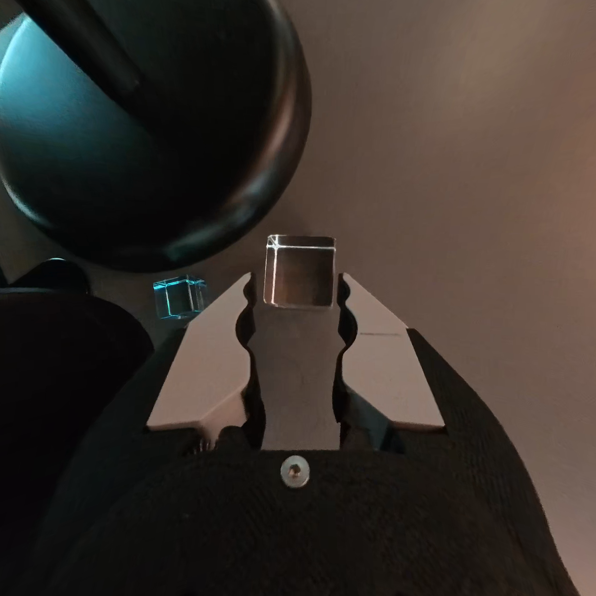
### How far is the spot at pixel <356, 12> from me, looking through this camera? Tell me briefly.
The distance from the camera to the spot at pixel <356, 12> is 0.186 m.

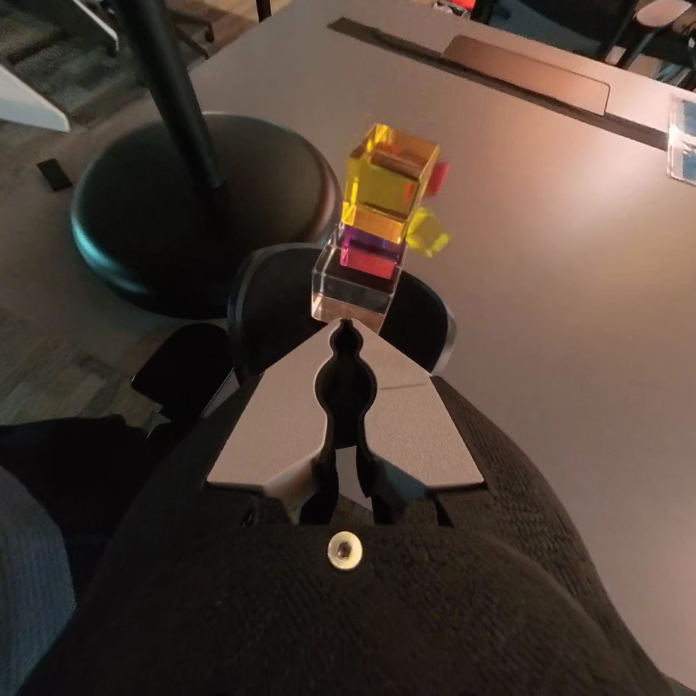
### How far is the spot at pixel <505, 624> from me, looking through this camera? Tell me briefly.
The distance from the camera to the spot at pixel <505, 624> is 0.042 m.

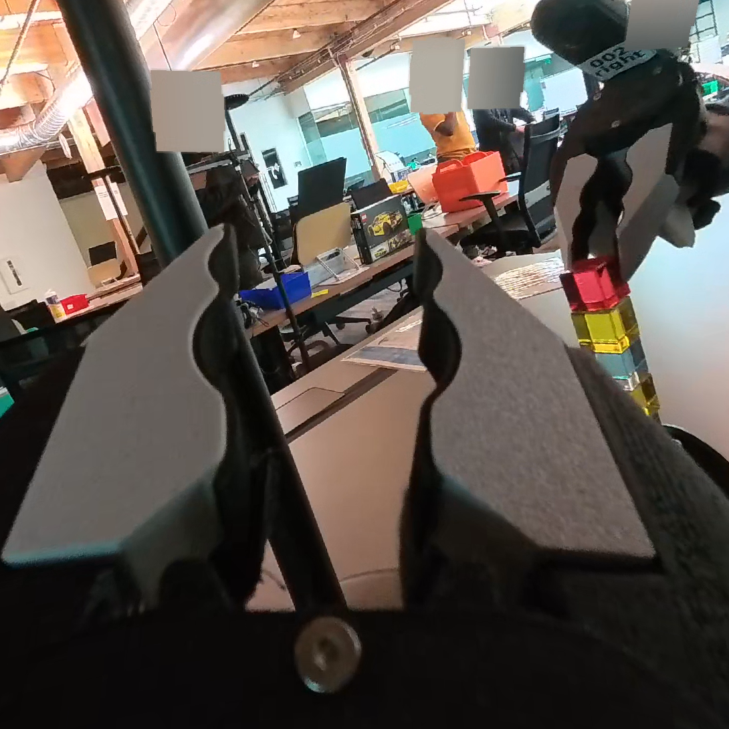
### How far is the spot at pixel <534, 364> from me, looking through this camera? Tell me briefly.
The distance from the camera to the spot at pixel <534, 364> is 0.093 m.

